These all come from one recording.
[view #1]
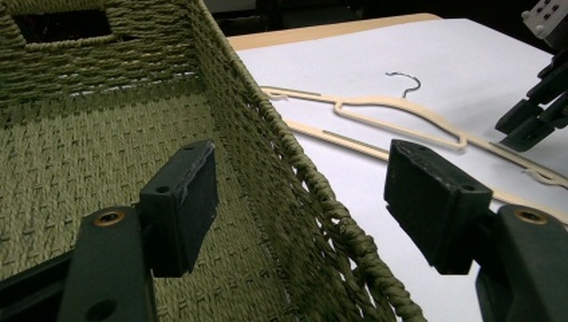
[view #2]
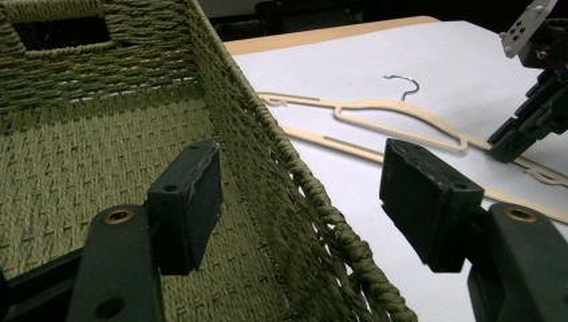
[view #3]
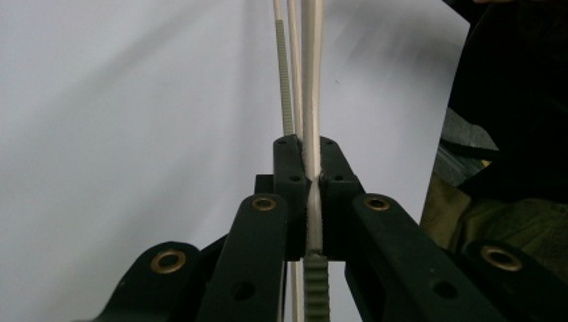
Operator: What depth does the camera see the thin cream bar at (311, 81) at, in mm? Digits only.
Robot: 87
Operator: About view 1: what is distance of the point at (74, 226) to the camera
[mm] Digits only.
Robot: 227
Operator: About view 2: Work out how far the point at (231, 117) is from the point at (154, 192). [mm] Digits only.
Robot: 170
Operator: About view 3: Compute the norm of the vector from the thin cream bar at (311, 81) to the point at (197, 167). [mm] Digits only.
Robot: 118
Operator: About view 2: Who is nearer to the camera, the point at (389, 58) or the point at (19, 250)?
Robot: point at (19, 250)
